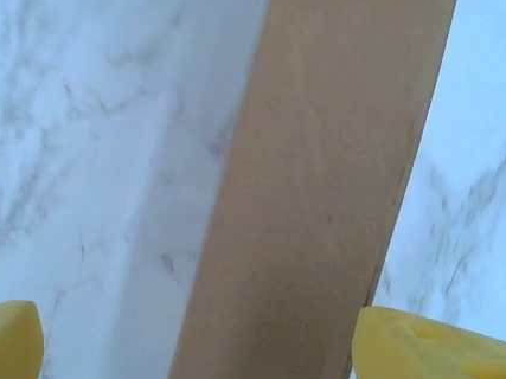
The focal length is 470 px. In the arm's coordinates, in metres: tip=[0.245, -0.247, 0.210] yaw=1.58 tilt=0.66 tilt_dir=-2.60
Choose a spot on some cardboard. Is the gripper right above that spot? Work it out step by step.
Cardboard: at (350, 55)
Where the gripper would land: (249, 295)
Gap right in the picture ≈ 0.028 m
Gap up in the picture ≈ 0.068 m
Picture right, in the arm's axes = (cos(yaw), sin(yaw)) = (cos(1.58), sin(1.58)) = (-0.009, 1.000)
Picture up, in the arm's axes = (-sin(yaw), cos(yaw)) = (-1.000, -0.009)
Move = gap right × picture right + gap up × picture up = 0.028 × (-0.009, 1.000) + 0.068 × (-1.000, -0.009) = (-0.068, 0.027) m
Target = tip + move = (0.245, -0.247) + (-0.068, 0.027) = (0.177, -0.220) m
Length of the move = √((-0.068)² + 0.027²) = 0.073 m
Lined up (within 0.02 m)? 0.073 ≥ 0.02, so no
